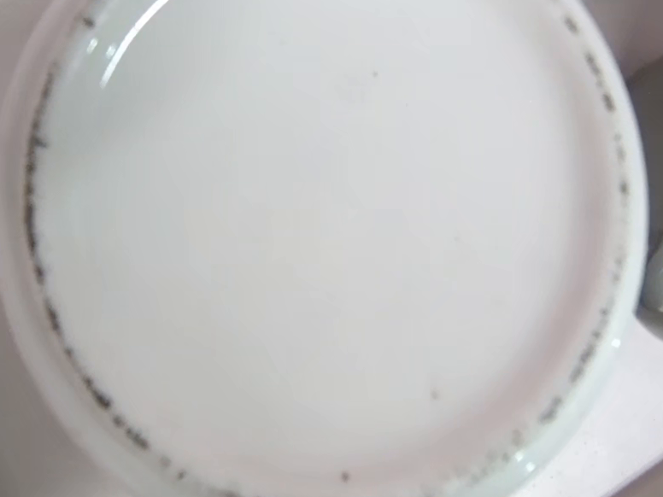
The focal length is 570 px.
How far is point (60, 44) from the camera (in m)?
0.065
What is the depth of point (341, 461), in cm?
6.4
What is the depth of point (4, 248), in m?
0.062
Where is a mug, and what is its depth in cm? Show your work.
Location: (317, 171)
Endpoints: (86, 451), (589, 18)
Size in pixels = √((589 - 86)² + (451 - 18)²) = 664 px
Physical size ≈ 7.5 cm
Distance = focal length · physical size / size in pixels = 570 · 7.5 / 664 = 6.4 cm
